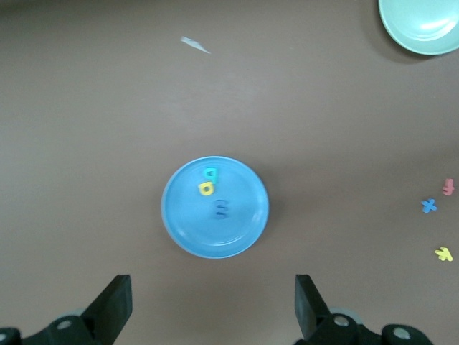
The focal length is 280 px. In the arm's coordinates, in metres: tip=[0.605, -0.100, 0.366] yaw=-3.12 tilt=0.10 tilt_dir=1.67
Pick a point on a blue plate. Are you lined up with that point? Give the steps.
Blue plate: at (216, 218)
Where the gripper would land: (224, 172)
Gap right in the image ~ -0.019 m
Gap up in the image ~ -0.090 m
Image right, in the arm's axes = (cos(yaw), sin(yaw)) = (cos(-3.12), sin(-3.12)) = (-1.000, -0.022)
Image up, in the arm's axes = (-sin(yaw), cos(yaw)) = (0.022, -1.000)
Move = gap right * image right + gap up * image up = -0.019 * (-1.000, -0.022) + (-0.090) * (0.022, -1.000) = (0.017, 0.090) m
Target = tip + move = (0.605, -0.100) + (0.017, 0.090) = (0.622, -0.010) m
Distance to move = sqrt(0.017**2 + 0.090**2) = 0.092 m
Lined up (within 0.02 m)? 0.092 >= 0.02, so no
